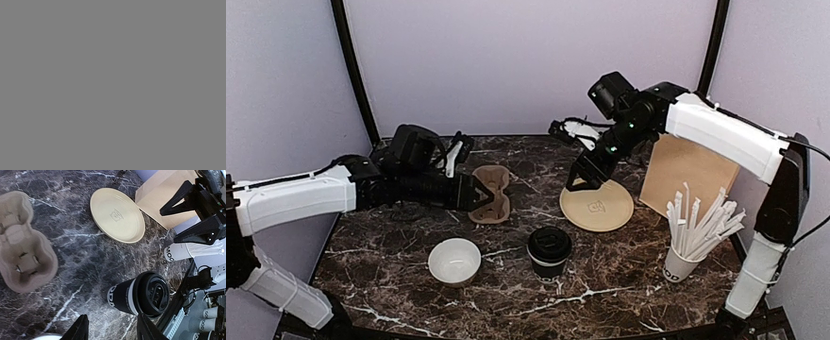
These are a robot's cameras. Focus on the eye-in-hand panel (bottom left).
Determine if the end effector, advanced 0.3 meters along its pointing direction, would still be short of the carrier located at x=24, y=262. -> No
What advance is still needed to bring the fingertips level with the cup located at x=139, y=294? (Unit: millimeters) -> Roughly 78 millimeters
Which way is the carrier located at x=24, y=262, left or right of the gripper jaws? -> Left
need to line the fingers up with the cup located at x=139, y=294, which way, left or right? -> Right
